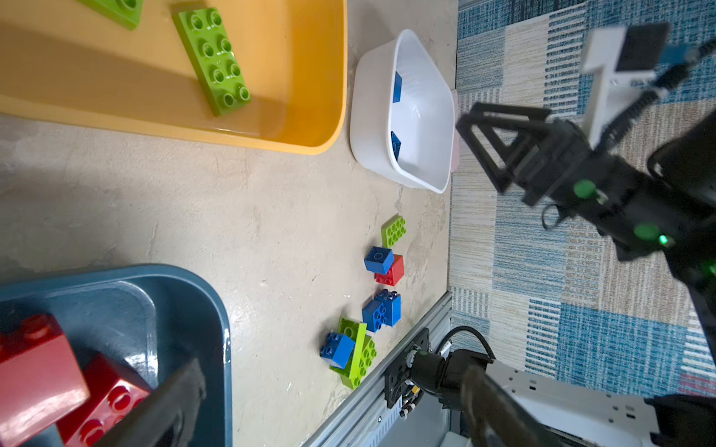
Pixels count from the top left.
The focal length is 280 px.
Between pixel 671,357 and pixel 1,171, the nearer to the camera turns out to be pixel 1,171.
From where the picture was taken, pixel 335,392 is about 14.6 in away.
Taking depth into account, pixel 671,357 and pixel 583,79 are 21.6 in apart.
